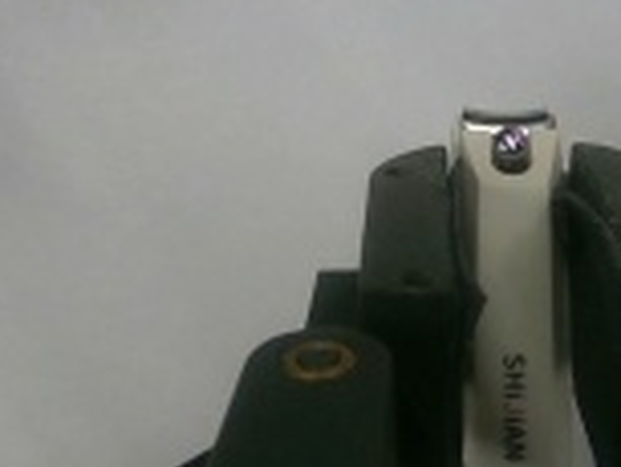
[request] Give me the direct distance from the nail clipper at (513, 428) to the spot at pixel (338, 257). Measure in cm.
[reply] roughly 5.5 cm
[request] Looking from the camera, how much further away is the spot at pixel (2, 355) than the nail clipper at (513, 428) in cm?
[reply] roughly 6.9 cm
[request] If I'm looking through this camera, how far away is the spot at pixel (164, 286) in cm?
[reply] roughly 15.4 cm
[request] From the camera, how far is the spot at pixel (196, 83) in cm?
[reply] roughly 16.3 cm
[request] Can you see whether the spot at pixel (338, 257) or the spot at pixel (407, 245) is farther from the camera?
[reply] the spot at pixel (338, 257)
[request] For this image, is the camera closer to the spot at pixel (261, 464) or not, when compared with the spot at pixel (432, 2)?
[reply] yes
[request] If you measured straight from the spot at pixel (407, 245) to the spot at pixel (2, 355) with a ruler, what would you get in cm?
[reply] roughly 10.2 cm
